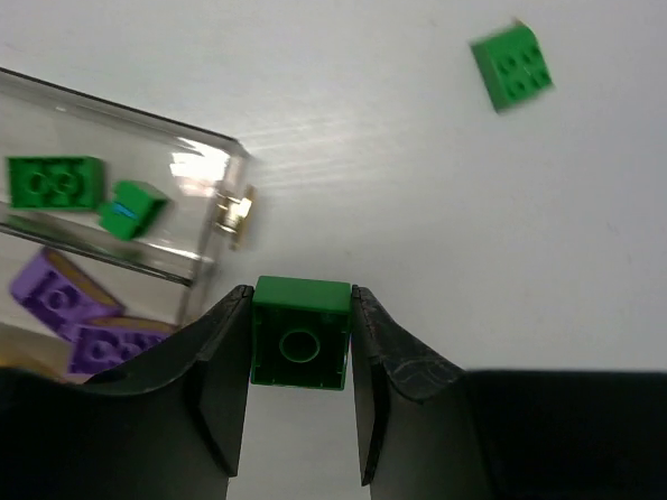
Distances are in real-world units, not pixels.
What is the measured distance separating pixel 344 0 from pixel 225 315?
244mm

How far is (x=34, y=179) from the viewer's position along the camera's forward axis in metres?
0.25

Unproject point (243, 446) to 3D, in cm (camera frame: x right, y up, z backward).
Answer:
(-6.3, -13.7, -30.4)

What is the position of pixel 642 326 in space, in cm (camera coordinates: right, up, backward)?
(22.1, -5.5, -31.8)

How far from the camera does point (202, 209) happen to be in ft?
0.93

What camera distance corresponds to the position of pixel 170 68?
0.894 feet

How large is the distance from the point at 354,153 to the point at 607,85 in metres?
0.18

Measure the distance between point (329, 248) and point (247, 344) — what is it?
0.562ft

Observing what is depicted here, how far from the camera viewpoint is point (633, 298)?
31.5 centimetres

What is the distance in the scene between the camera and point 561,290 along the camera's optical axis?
1.018ft

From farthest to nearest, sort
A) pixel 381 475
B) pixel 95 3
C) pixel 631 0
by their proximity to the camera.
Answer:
pixel 631 0 → pixel 95 3 → pixel 381 475

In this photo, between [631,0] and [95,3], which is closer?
[95,3]

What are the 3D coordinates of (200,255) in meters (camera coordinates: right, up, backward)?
(-0.088, -0.003, -0.286)

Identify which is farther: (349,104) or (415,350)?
(349,104)

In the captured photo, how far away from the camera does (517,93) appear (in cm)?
27.2

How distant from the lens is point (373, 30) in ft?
0.92

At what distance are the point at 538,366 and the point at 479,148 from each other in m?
0.16

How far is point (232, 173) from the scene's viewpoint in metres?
0.28

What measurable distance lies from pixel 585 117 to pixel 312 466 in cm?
30.5

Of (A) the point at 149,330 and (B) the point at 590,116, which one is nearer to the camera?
(A) the point at 149,330

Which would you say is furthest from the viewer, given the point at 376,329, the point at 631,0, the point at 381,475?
the point at 631,0

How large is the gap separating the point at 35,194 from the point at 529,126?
0.31 meters

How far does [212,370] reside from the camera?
0.09 meters
